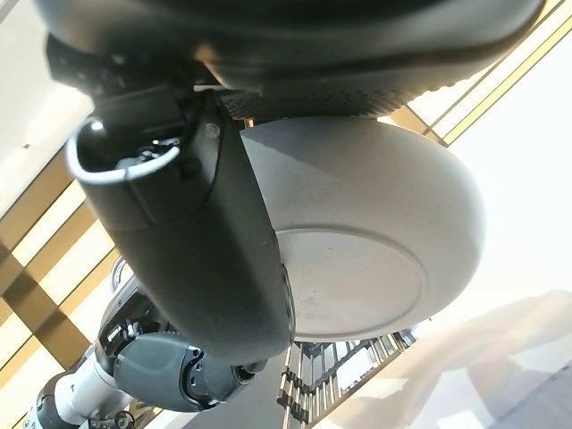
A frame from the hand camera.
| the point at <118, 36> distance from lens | 0.044m. |
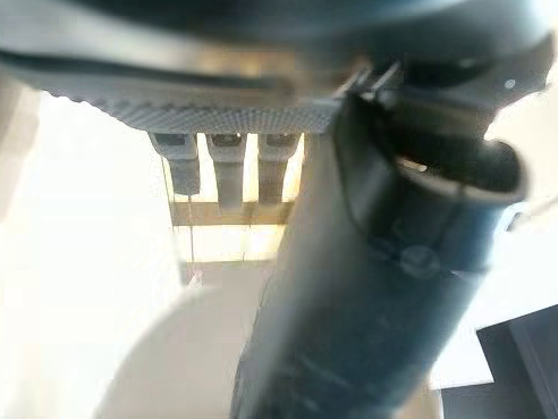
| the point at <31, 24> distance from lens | 0.053m. |
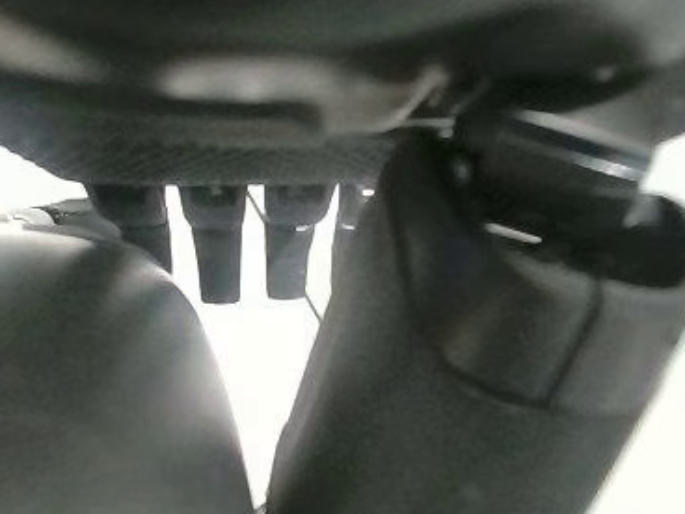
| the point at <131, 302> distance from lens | 0.091m. |
